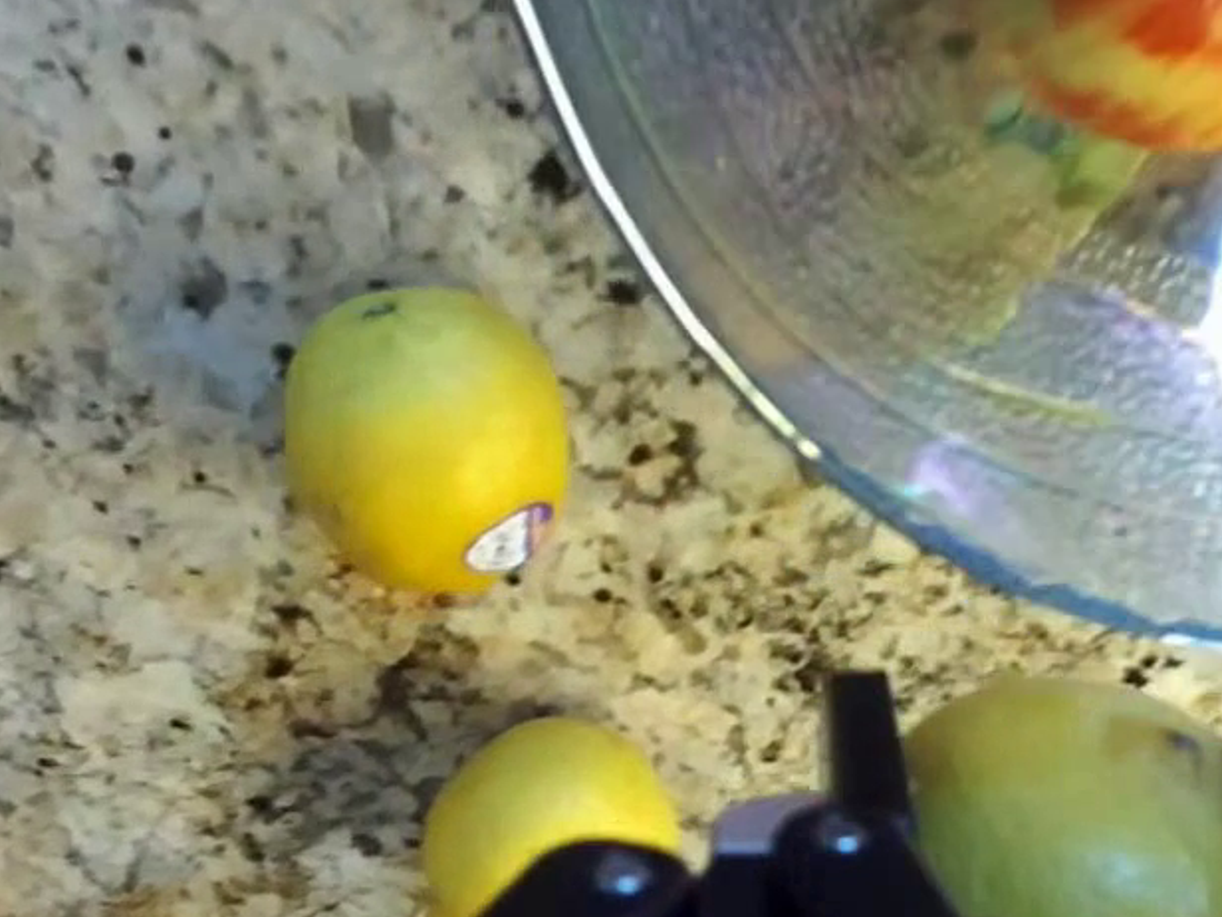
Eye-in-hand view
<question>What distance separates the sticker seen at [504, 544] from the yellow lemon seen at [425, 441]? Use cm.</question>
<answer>About 3.0 centimetres</answer>
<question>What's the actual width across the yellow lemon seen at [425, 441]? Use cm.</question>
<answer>About 5.4 centimetres</answer>
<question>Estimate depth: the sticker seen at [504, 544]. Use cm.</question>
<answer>About 29.9 centimetres</answer>
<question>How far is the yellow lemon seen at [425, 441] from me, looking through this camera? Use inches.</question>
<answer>About 11.0 inches</answer>
